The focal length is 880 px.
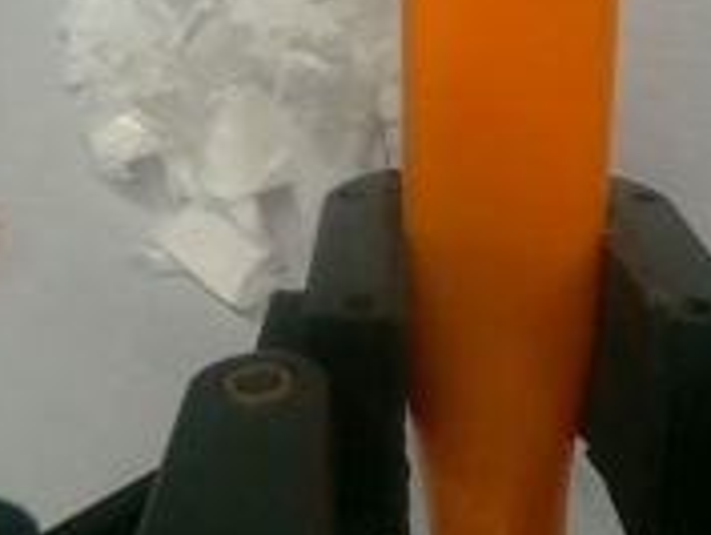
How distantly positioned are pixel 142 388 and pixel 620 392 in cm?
16.1

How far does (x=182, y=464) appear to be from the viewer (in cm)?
6.4

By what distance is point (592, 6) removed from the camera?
3.14 inches

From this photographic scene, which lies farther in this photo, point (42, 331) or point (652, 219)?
point (42, 331)

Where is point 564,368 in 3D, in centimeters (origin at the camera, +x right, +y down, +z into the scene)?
(2.2, 1.0, 9.0)

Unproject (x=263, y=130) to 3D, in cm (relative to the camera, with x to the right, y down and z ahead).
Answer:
(-2.3, -3.5, 22.4)

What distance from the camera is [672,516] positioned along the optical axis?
7.8 centimetres

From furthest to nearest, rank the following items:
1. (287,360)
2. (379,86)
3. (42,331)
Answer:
(42,331) > (379,86) > (287,360)

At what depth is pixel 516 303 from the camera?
8.8 cm

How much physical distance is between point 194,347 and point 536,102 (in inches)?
6.06

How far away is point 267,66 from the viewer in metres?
0.226

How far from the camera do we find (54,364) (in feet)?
0.762

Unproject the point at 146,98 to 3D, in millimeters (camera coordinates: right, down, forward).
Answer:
(-56, -46, 235)

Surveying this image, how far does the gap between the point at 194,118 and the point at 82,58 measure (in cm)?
4.1

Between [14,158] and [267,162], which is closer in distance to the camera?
[267,162]

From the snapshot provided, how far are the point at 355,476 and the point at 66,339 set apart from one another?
0.169m

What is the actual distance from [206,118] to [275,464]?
0.581 feet

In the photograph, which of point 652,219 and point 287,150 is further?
point 287,150

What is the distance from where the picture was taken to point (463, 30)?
0.081 m

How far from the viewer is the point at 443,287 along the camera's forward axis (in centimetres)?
8.9

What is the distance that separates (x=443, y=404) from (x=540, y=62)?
37 mm

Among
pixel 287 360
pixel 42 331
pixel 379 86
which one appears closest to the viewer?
pixel 287 360

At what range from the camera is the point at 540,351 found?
0.293 ft
